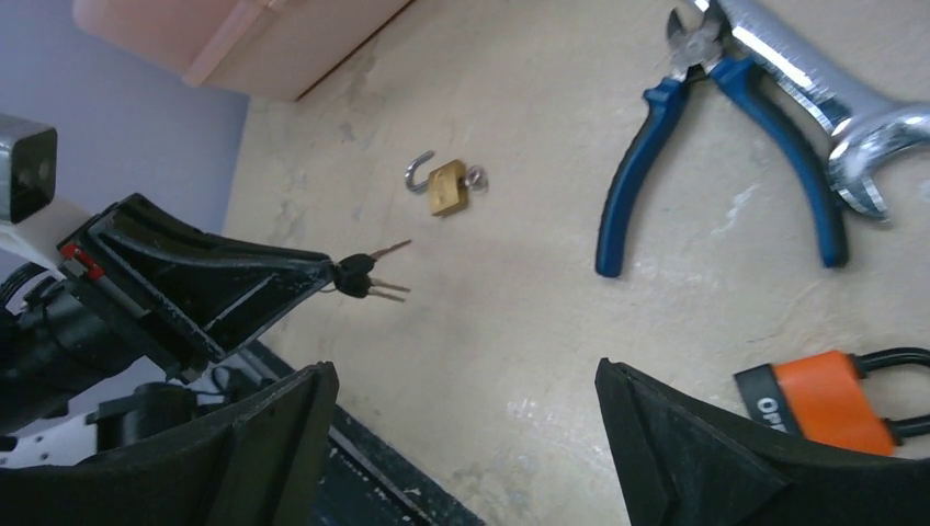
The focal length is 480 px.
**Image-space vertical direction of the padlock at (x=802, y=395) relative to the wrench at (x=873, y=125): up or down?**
down

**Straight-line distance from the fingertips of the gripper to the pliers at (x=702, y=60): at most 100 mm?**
No

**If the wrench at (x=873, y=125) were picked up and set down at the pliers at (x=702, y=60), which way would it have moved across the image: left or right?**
left

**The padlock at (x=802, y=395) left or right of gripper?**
right

